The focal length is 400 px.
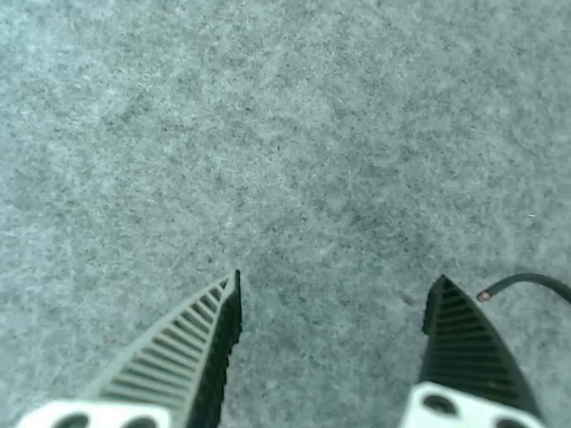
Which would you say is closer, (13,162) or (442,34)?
(13,162)

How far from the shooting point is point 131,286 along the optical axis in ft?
0.48

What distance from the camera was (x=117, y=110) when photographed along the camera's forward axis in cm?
15.7

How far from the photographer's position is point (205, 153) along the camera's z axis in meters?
0.16

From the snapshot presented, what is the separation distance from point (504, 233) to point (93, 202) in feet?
0.57

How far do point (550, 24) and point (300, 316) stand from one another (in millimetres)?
197

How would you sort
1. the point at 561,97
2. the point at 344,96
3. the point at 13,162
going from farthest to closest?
the point at 561,97
the point at 344,96
the point at 13,162

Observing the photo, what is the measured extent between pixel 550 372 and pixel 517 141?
10.6cm

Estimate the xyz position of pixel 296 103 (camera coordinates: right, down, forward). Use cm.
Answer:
(0.5, -4.7, 17.2)

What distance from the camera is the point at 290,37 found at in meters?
0.18

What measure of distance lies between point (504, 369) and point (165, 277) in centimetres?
11.3

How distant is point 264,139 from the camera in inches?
6.55

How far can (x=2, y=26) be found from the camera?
0.15m

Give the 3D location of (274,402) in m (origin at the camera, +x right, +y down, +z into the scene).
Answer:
(-0.004, 0.071, 0.152)

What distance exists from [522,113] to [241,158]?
138 mm

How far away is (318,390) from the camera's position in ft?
0.51

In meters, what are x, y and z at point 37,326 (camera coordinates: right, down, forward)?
(-0.085, 0.039, 0.140)

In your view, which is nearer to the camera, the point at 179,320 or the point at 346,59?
the point at 179,320

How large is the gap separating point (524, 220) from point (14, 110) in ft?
0.71

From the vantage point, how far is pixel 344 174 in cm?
17.1

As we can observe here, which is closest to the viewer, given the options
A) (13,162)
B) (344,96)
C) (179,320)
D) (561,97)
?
(179,320)

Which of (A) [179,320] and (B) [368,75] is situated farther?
(B) [368,75]

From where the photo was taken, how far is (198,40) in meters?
0.17
